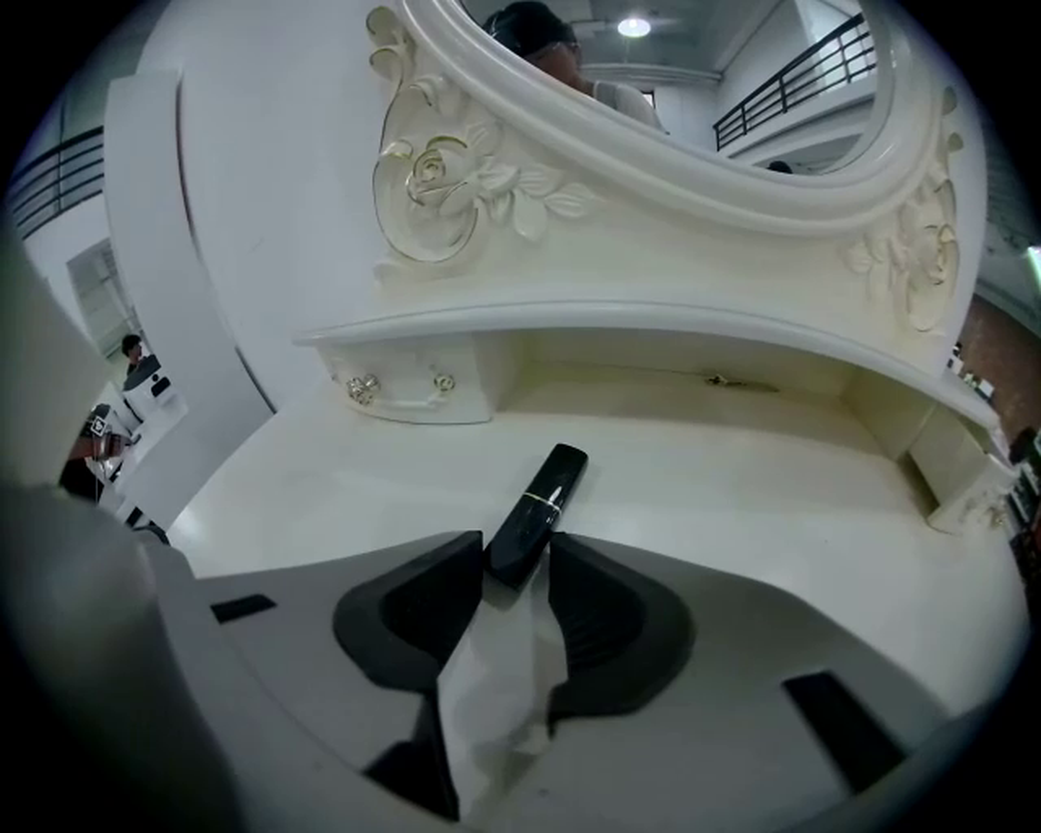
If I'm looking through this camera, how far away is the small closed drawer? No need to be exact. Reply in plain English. Approximately 7 inches.
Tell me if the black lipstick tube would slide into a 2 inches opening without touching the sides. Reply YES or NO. YES
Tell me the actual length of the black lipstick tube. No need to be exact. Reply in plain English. I make the black lipstick tube about 3 inches.
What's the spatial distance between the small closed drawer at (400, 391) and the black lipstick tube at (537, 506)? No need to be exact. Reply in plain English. Roughly 5 inches in a straight line.
